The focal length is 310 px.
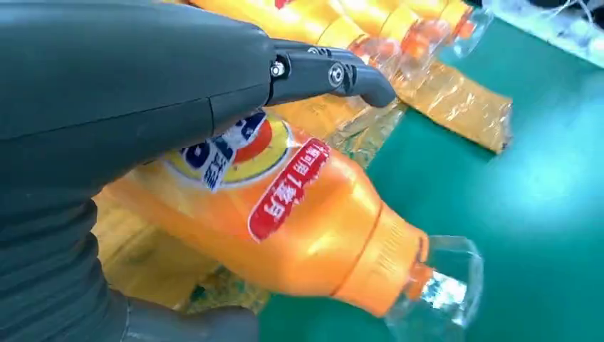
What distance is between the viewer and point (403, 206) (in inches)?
8.61

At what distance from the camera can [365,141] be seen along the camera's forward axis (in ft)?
0.828

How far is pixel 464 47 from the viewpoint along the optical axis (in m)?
0.437

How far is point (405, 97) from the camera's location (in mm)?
307

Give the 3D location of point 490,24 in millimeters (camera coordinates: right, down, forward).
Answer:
(326, -263, 534)

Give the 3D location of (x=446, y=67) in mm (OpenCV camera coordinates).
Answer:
(173, -130, 373)

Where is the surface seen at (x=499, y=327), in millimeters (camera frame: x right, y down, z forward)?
(114, 91, 178)

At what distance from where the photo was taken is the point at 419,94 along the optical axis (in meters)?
0.318

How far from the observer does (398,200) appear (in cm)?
22.1

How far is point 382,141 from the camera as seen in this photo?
0.258 meters

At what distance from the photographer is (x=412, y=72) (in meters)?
0.330

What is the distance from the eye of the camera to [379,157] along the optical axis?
0.245 m
